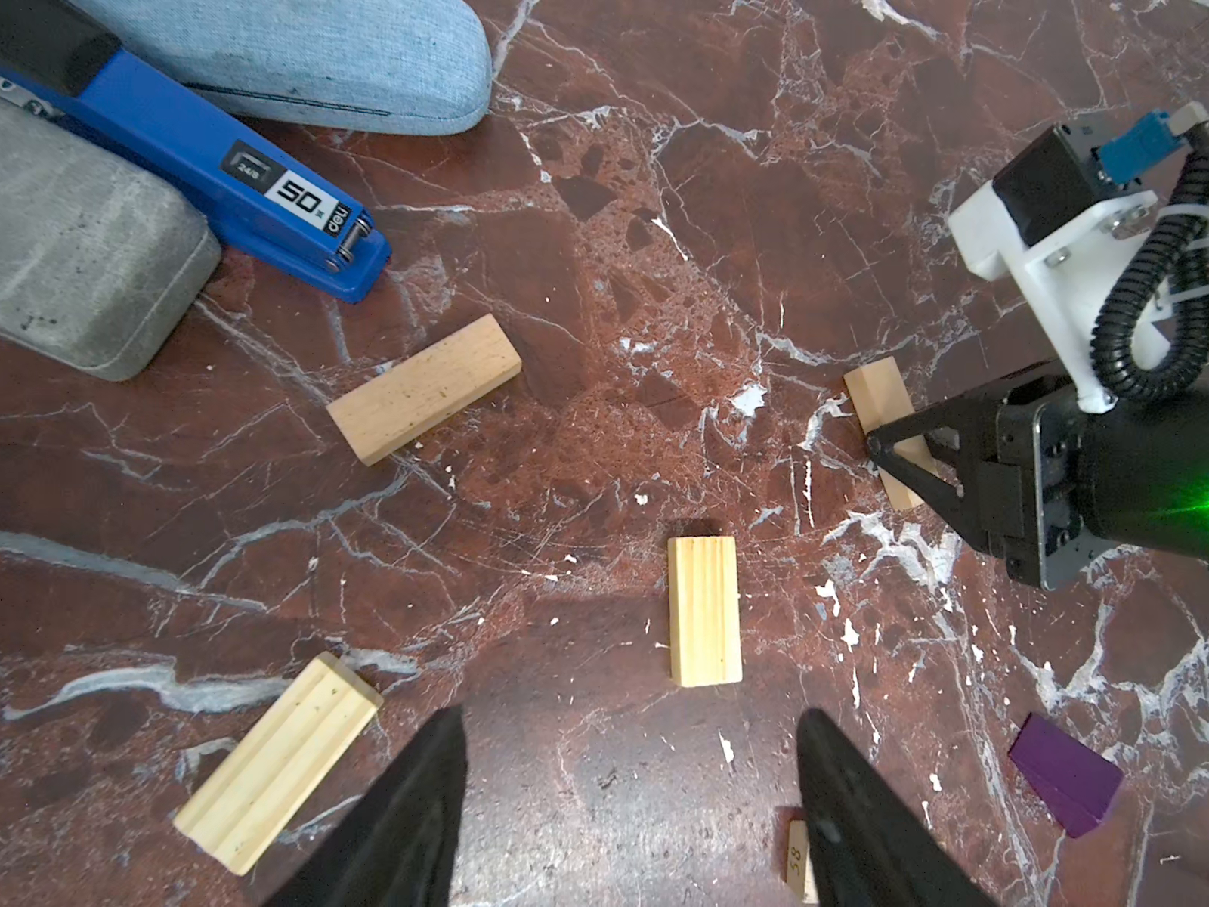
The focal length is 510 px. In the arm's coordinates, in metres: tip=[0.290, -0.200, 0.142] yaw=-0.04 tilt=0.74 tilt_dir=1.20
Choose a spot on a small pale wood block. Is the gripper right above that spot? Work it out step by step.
Small pale wood block: at (264, 779)
Where the gripper would land: (542, 651)
Gap right in the picture ~ -0.096 m
Gap up in the picture ~ -0.035 m
Picture right, in the arm's axes = (cos(yaw), sin(yaw)) = (cos(-0.04), sin(-0.04)) = (0.999, -0.040)
Picture up, in the arm's axes = (-sin(yaw), cos(yaw)) = (0.040, 0.999)
Move = gap right * picture right + gap up * picture up = -0.096 * (0.999, -0.040) + (-0.035) * (0.040, 0.999) = (-0.097, -0.031) m
Goal = tip + move = (0.290, -0.200) + (-0.097, -0.031) = (0.193, -0.231) m
Distance to move = sqrt((-0.097)**2 + (-0.031)**2) = 0.102 m
Lined up (within 0.02 m)? 0.102 >= 0.02, so no
